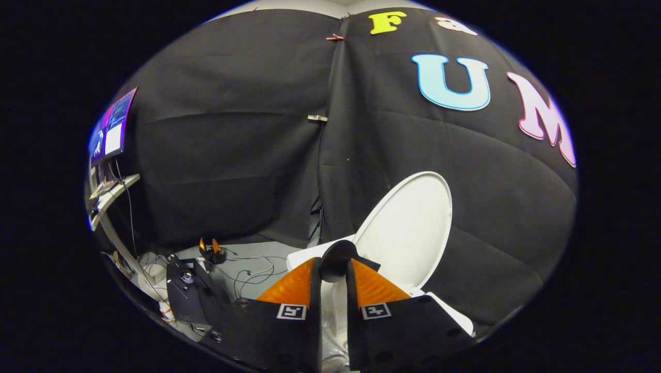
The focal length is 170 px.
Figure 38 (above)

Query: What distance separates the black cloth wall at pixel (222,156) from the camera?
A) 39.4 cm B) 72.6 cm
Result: B) 72.6 cm
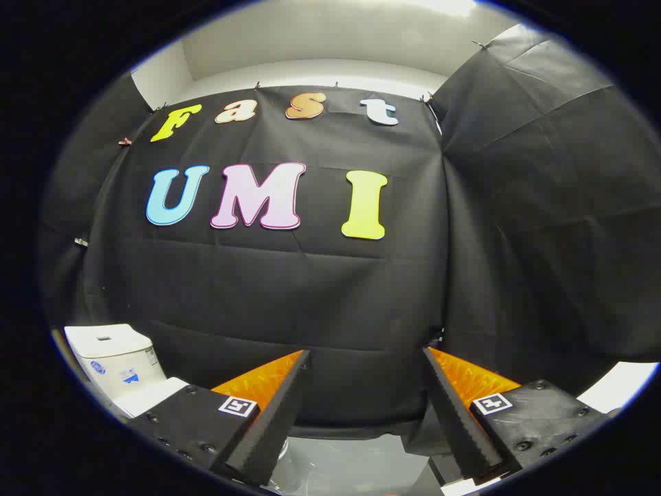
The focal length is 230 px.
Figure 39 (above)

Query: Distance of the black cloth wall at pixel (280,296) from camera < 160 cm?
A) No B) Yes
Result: B) Yes
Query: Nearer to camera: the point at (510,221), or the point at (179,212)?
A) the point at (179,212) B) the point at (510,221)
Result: B) the point at (510,221)
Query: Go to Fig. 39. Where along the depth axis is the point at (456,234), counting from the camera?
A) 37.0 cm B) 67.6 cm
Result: B) 67.6 cm
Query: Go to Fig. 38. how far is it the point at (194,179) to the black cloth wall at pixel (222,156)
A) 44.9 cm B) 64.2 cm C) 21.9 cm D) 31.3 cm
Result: C) 21.9 cm
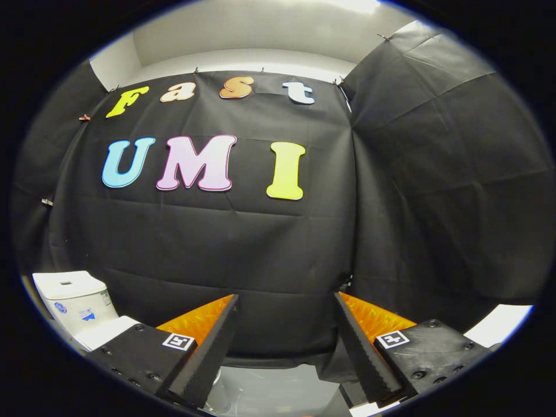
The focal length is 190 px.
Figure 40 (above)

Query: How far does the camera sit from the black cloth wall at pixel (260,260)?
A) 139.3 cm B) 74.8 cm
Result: B) 74.8 cm
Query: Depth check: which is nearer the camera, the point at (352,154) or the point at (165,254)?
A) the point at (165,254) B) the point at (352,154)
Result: A) the point at (165,254)
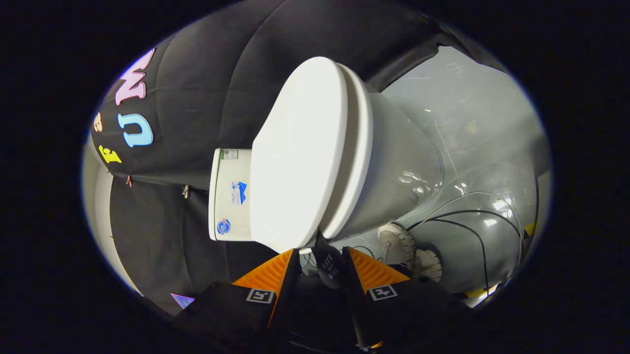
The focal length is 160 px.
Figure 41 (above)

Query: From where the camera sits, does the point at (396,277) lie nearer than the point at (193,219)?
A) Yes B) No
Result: A) Yes
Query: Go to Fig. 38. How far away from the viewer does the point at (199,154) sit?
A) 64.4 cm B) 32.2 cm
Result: A) 64.4 cm
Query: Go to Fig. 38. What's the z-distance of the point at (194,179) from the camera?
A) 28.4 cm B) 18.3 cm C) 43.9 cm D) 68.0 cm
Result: D) 68.0 cm
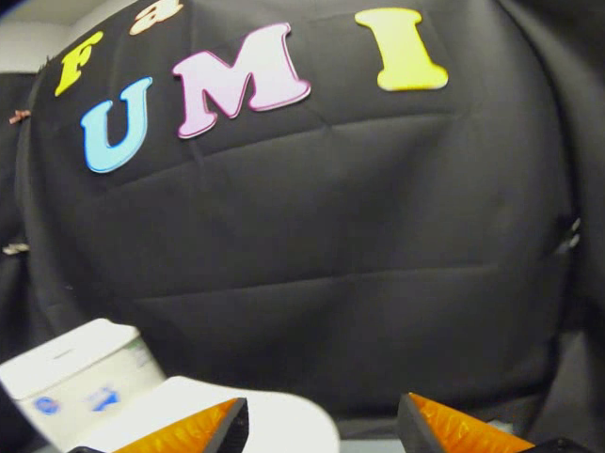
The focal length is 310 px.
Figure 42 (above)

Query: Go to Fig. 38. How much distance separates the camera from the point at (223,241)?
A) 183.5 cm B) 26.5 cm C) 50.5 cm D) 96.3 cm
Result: D) 96.3 cm
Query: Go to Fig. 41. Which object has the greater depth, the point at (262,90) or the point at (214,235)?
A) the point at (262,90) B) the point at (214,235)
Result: A) the point at (262,90)
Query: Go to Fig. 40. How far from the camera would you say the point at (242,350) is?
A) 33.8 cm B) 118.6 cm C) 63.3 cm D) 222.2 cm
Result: C) 63.3 cm
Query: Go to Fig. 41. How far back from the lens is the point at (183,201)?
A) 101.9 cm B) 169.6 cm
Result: A) 101.9 cm
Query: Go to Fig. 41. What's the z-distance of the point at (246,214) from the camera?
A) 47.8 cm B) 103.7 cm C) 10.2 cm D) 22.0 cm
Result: A) 47.8 cm
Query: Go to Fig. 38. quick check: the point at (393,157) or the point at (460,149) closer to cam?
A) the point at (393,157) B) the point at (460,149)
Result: B) the point at (460,149)
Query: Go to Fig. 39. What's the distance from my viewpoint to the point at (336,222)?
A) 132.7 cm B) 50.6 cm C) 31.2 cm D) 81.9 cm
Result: D) 81.9 cm
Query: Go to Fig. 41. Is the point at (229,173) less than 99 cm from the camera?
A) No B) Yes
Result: B) Yes
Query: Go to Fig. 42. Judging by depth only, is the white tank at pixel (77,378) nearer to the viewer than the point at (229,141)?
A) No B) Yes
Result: B) Yes
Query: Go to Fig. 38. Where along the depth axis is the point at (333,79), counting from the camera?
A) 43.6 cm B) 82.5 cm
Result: B) 82.5 cm
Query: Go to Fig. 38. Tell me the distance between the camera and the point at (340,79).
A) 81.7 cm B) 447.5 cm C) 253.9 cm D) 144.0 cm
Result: A) 81.7 cm
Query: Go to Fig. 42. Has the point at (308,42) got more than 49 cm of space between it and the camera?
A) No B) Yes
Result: B) Yes
